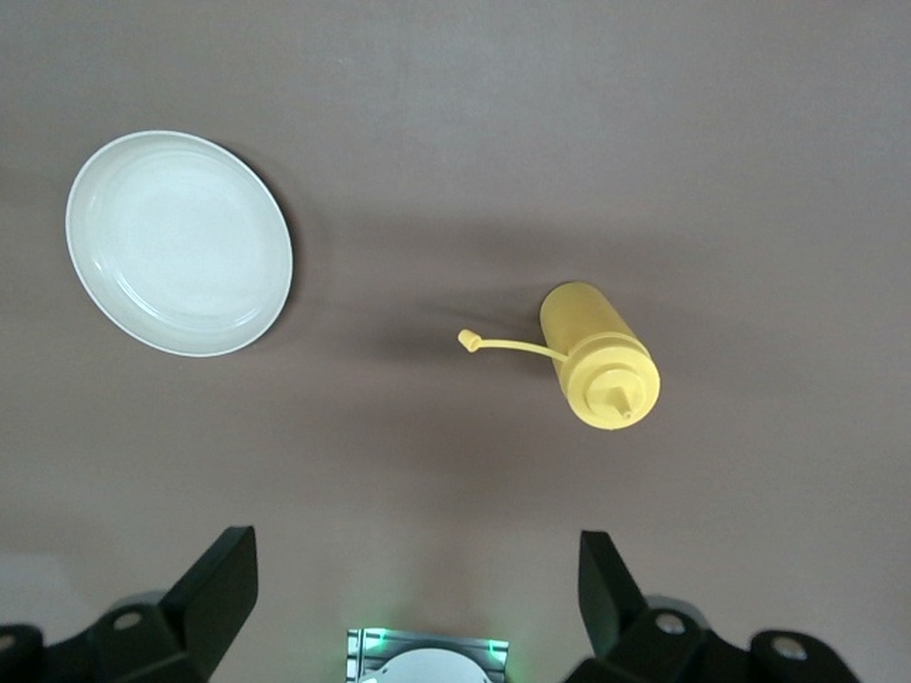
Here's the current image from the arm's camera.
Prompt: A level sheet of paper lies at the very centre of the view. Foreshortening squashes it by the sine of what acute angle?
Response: approx. 69°

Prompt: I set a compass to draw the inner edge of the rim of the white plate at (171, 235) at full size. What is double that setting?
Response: approx. 18.9 cm

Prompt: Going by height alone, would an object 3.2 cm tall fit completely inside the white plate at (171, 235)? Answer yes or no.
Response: no

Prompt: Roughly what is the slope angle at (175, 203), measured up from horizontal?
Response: approx. 1°

